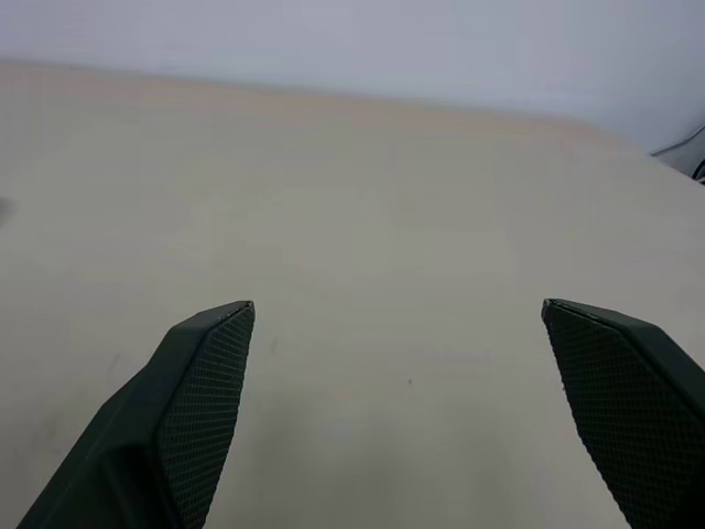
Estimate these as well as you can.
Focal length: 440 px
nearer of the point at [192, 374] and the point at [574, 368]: the point at [192, 374]
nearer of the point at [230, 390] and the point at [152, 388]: the point at [152, 388]
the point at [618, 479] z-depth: 76 mm
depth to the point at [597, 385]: 82 mm
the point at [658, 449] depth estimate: 66 mm
